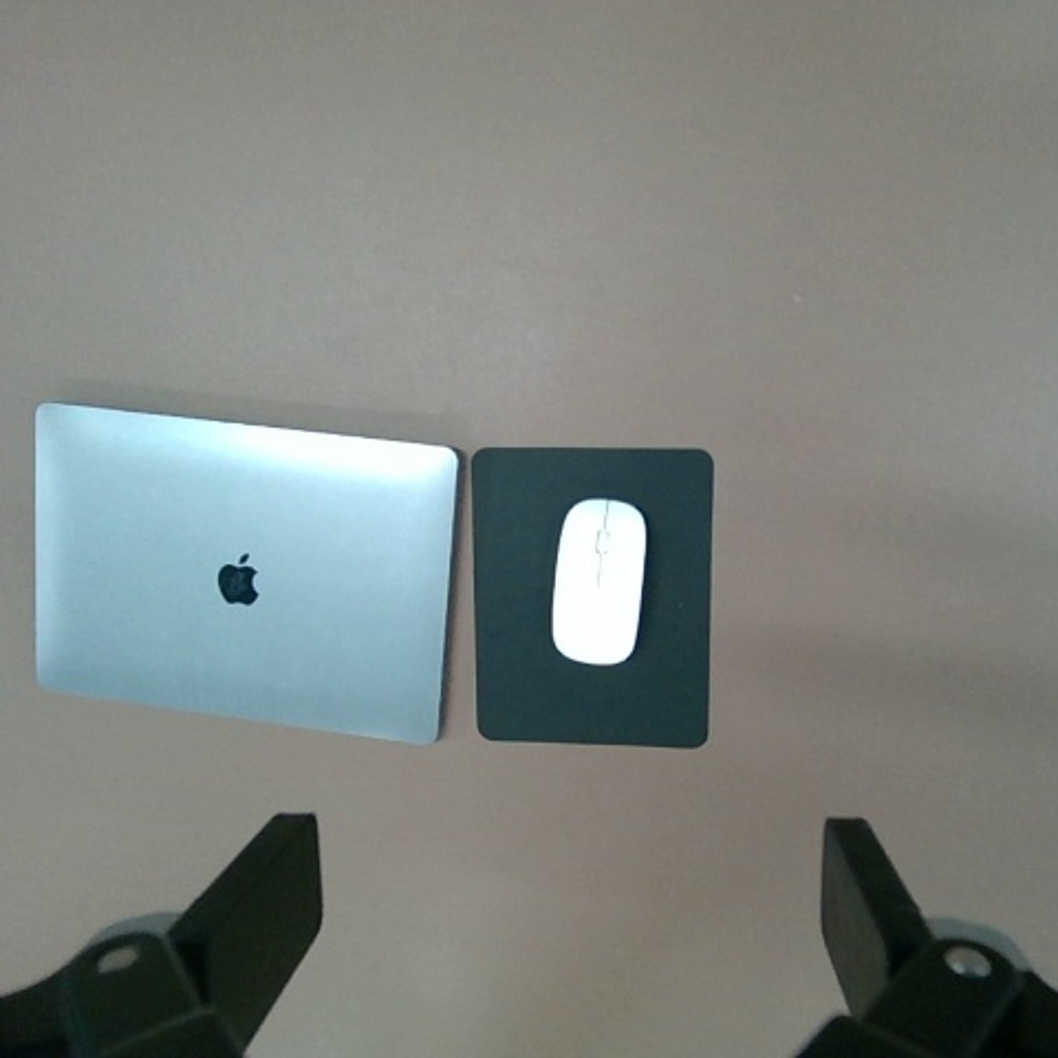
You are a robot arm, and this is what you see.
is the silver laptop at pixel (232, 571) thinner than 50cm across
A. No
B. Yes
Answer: B.
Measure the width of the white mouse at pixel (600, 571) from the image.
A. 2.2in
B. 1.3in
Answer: A.
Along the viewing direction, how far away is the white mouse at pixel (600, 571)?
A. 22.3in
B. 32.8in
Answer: A.
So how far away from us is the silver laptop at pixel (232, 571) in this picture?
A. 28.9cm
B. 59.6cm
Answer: B.
